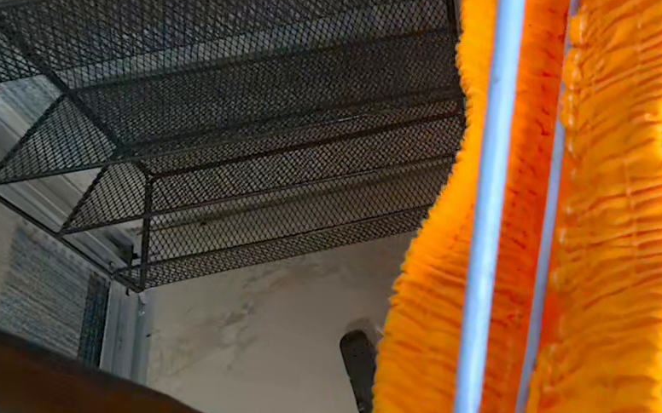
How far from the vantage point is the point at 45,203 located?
23.55 inches

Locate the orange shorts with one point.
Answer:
(621, 251)

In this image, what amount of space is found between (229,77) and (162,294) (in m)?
0.23

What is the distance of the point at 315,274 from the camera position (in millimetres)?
592

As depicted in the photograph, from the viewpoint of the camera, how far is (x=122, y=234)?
23.36 inches

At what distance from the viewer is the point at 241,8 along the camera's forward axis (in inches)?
18.38

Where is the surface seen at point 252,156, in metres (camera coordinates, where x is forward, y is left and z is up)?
(0.551, 0.063, 0.042)

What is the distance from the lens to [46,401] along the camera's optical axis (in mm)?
145

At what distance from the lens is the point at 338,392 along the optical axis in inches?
20.95

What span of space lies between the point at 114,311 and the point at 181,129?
0.20 m

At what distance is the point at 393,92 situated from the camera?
53.6cm

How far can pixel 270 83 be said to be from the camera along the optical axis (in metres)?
0.53

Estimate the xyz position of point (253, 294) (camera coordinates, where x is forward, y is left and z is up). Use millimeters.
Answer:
(603, 68, -81)
